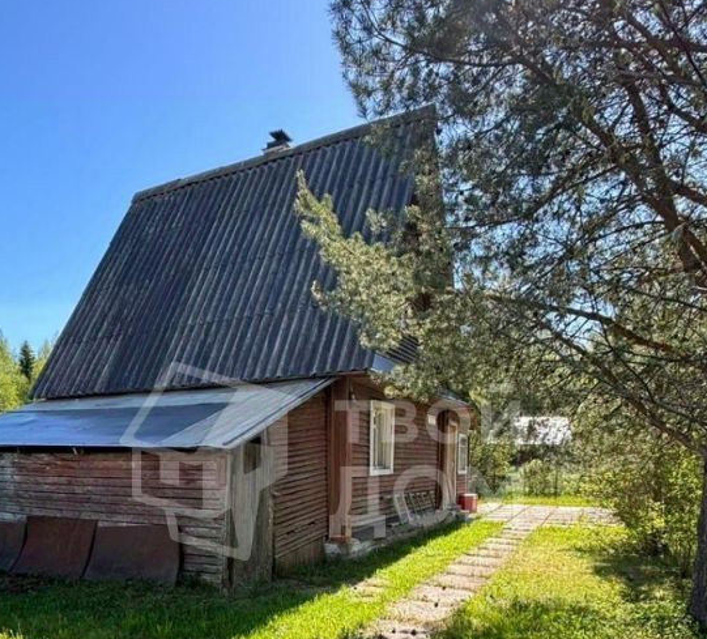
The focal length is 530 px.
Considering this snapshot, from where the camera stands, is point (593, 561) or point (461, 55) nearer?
point (461, 55)

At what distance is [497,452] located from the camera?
1780 cm

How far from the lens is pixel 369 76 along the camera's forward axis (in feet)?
15.5

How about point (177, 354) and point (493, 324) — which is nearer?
point (493, 324)

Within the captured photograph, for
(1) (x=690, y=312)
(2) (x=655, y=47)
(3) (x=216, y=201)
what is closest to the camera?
(2) (x=655, y=47)

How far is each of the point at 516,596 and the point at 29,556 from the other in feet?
21.9

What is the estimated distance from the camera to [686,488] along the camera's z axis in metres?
7.07

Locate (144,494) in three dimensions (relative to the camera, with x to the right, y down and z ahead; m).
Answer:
(-2.82, 2.33, 7.08)

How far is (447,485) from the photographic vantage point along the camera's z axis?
12442mm

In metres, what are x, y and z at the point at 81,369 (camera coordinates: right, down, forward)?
(-5.57, 1.00, 10.61)

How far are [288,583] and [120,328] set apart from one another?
643 cm

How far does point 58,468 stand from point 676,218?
27.5 feet

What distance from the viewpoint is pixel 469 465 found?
1697cm

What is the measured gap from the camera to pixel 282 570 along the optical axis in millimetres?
7290

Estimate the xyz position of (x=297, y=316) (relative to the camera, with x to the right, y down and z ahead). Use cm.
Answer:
(-94, -6, 874)

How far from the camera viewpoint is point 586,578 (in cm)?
748

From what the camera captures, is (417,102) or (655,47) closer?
(655,47)

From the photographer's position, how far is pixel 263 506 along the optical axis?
6887 mm

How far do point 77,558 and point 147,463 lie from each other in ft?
5.46

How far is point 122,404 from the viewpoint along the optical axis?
29.8 ft

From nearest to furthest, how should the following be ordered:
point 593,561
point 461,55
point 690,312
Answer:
point 461,55
point 690,312
point 593,561

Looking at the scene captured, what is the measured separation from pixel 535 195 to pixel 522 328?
3.57 ft

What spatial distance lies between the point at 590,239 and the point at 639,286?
0.77m
